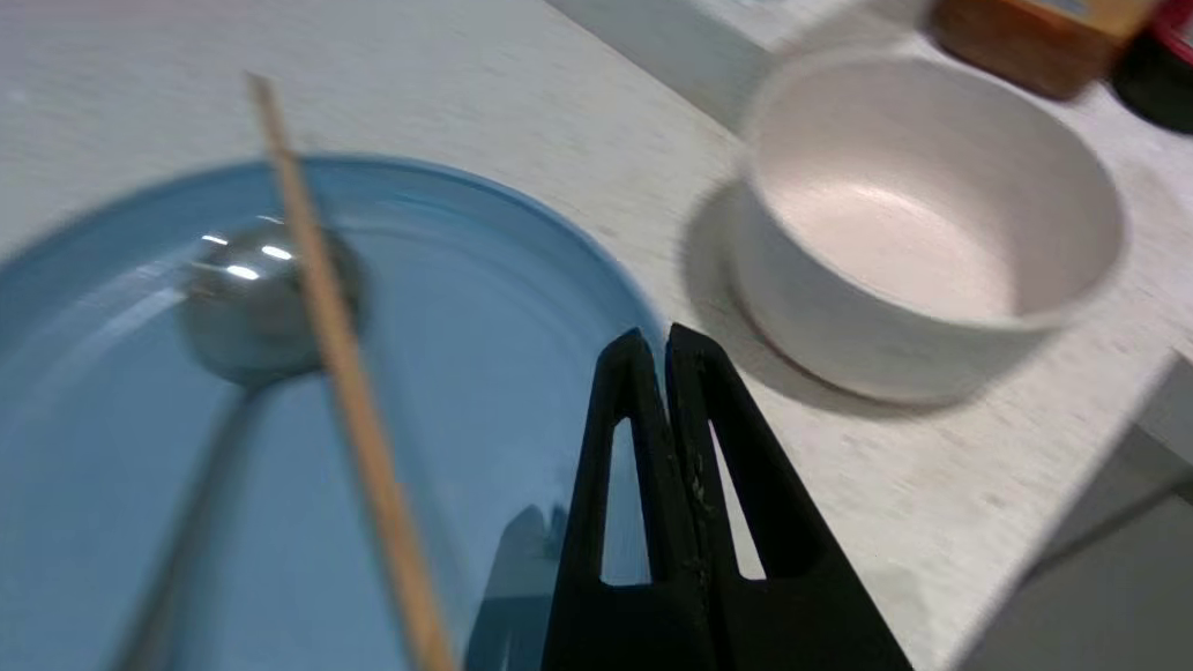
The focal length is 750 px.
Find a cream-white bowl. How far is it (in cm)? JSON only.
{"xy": [926, 250], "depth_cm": 26.1}
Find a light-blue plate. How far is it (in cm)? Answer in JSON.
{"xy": [54, 405], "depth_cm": 20.2}
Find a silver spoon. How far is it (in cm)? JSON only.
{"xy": [244, 315], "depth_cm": 20.9}
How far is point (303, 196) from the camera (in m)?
0.23
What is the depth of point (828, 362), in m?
0.22
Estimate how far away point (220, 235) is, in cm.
23.1
